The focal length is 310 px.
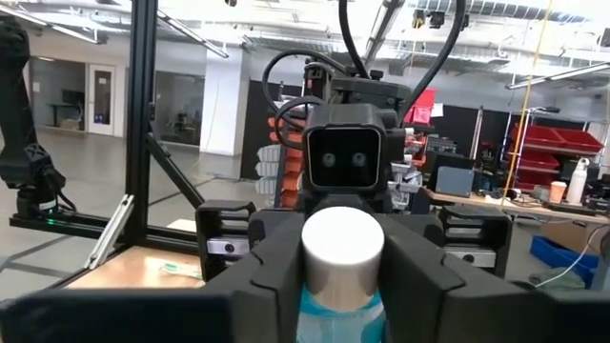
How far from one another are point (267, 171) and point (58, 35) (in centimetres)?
451.1

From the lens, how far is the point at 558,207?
2.126m

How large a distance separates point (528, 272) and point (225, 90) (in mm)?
4580

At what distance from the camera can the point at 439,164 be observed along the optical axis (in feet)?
6.814

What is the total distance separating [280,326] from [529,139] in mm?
4881

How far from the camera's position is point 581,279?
240.6 centimetres

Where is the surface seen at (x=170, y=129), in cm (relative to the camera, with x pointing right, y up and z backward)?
(-225.4, 73.0, -506.3)

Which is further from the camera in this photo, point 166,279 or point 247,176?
point 247,176

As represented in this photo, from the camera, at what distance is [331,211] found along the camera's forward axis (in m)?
0.094

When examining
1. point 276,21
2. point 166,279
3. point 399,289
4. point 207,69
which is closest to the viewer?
point 399,289

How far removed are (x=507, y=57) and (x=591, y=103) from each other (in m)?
1.417

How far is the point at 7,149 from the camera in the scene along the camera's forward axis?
0.611 meters

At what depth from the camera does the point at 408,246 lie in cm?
7.8

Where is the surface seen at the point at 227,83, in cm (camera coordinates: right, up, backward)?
(-128.1, 145.4, -496.2)

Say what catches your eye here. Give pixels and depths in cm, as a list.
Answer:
- white cap (344, 250): 8.2 cm

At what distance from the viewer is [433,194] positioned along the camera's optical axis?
2076mm

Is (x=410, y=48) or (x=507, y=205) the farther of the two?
(x=410, y=48)

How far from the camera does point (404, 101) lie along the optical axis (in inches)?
9.47
